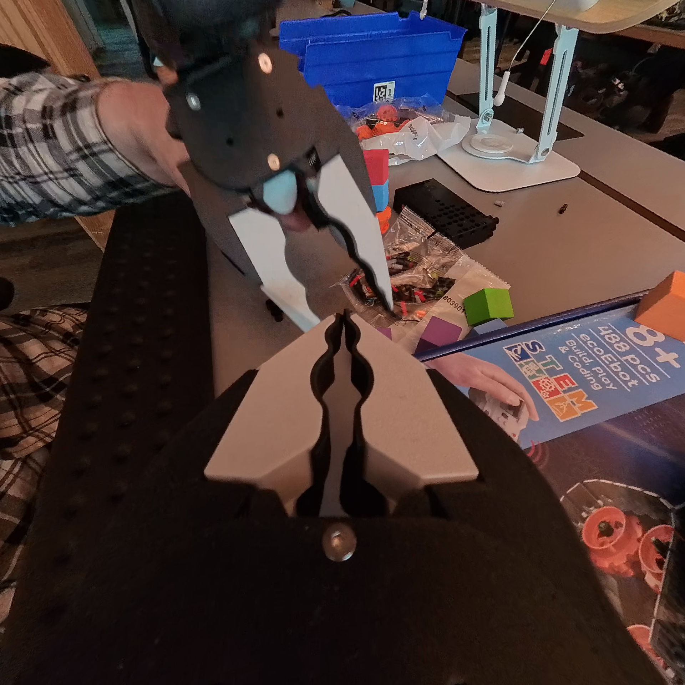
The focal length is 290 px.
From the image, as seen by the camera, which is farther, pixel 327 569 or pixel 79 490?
pixel 79 490

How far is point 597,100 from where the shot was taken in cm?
164.9

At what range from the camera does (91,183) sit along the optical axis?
0.247 m

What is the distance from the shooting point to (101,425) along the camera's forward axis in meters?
0.185

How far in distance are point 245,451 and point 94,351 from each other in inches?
8.87

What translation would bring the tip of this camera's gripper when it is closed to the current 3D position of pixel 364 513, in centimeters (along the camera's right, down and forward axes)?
(1.2, 11.8, 2.1)

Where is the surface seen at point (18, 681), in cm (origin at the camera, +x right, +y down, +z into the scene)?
(-4.4, 4.6, 3.9)

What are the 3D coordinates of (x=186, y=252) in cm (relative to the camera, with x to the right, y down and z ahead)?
(-15.5, -8.9, 28.4)

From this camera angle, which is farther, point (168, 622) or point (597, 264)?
point (597, 264)

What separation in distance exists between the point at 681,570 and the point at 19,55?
932mm

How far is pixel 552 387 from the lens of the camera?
154 millimetres

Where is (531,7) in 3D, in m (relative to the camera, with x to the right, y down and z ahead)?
(0.193, -0.342, 0.293)

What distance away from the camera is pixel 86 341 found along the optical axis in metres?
0.226

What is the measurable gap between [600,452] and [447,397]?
10.9 centimetres

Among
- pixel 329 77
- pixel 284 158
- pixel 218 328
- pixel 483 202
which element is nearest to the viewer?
pixel 284 158

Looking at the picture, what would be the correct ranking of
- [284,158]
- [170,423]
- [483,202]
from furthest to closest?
[483,202] > [170,423] > [284,158]

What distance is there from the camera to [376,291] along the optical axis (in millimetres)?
202

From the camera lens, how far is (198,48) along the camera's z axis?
0.117 m

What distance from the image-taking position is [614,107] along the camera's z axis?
169.6 cm

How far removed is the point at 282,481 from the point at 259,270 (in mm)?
133

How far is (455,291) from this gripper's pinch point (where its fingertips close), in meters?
0.151

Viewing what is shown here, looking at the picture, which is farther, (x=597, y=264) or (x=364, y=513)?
(x=597, y=264)

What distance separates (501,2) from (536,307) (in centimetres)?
35.7

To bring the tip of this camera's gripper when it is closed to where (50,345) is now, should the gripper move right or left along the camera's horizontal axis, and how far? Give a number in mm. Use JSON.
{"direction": "left", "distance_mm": 306}

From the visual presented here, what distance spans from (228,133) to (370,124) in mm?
420

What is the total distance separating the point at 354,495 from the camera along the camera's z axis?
179mm

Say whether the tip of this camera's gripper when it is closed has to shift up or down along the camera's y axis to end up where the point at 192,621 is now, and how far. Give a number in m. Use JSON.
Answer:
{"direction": "down", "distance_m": 0.054}
